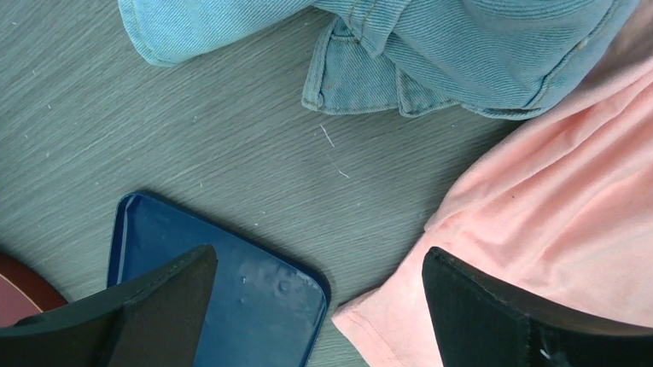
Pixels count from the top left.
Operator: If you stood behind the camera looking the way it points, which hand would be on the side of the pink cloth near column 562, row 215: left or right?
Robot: right
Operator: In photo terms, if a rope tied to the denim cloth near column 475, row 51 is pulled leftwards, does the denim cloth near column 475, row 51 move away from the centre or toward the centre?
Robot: toward the centre
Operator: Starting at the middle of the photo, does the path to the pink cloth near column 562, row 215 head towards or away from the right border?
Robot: towards
